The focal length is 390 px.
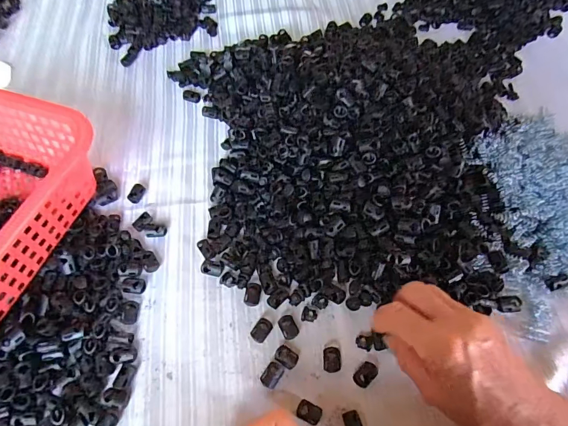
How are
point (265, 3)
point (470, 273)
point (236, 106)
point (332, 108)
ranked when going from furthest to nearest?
point (265, 3)
point (236, 106)
point (332, 108)
point (470, 273)

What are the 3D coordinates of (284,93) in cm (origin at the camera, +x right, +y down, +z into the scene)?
(0.1, -12.6, 41.2)

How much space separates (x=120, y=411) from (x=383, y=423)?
0.21 metres

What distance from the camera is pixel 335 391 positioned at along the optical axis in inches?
12.70

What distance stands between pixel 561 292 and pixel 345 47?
32.4 centimetres

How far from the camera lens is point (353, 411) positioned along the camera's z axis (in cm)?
31.1

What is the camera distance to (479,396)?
244 mm

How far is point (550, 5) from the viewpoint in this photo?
1.787ft

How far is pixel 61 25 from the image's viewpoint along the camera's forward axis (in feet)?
1.82

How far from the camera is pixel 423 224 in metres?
0.35

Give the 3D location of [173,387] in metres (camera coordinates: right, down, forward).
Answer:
(-0.093, 0.146, 0.329)

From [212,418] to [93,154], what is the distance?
309mm

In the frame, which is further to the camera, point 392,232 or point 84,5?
point 84,5

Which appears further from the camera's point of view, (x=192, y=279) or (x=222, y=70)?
(x=222, y=70)

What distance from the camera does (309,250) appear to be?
1.198ft

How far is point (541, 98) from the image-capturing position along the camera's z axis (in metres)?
0.47

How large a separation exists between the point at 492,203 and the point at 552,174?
6.6cm

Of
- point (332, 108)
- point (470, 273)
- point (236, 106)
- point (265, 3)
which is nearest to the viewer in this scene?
point (470, 273)

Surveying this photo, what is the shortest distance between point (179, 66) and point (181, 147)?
129mm

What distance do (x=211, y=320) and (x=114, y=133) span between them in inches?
10.08

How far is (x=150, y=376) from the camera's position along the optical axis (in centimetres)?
33.2

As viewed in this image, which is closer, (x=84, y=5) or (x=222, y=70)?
(x=222, y=70)

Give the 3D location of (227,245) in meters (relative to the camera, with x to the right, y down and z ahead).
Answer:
(-0.056, 0.032, 0.383)
